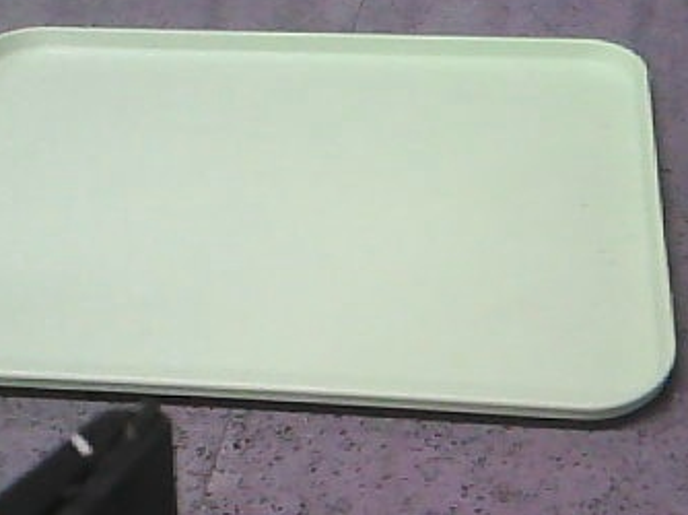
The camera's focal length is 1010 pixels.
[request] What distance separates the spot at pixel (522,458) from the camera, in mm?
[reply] Approx. 353 millimeters
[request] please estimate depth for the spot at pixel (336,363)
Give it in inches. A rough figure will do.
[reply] Approx. 15 inches
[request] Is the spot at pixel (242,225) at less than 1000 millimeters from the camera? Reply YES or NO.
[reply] YES
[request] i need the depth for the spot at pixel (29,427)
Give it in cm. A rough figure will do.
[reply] Approx. 39 centimeters
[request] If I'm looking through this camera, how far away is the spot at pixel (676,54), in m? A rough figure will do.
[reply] Approx. 0.55 meters
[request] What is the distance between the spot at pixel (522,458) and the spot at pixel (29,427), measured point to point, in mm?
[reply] Approx. 179 millimeters
